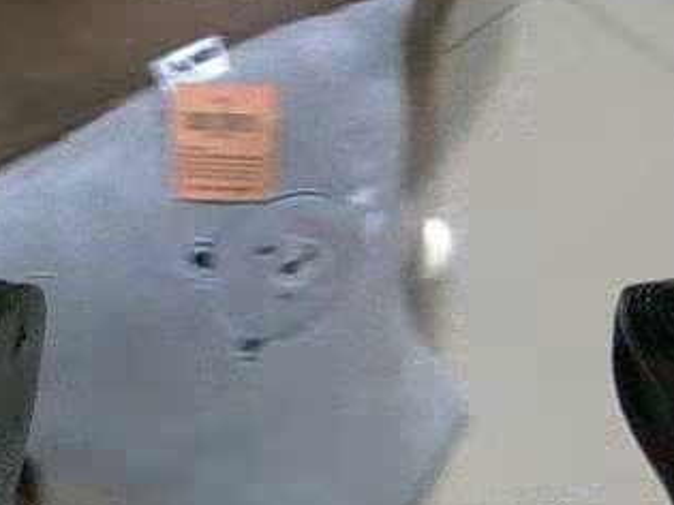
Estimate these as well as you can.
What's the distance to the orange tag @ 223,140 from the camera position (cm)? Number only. 35.7
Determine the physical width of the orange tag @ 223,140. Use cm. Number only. 4.5
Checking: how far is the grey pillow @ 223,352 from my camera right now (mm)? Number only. 390
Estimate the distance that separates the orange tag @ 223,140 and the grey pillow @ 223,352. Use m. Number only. 0.097
